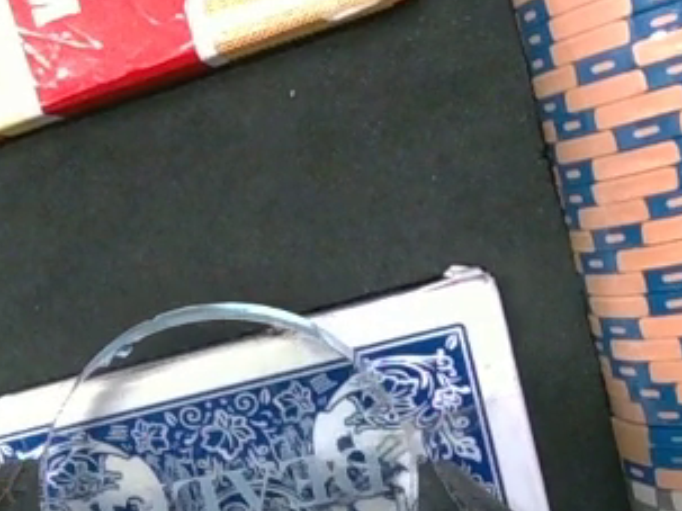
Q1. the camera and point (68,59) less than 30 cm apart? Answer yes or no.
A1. yes

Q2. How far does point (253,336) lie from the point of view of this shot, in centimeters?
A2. Relative to the camera, point (253,336) sits at a depth of 15 cm.

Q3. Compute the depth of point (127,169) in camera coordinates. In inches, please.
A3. The distance from the camera to point (127,169) is 6 in.

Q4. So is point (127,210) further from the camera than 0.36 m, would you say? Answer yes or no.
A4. no

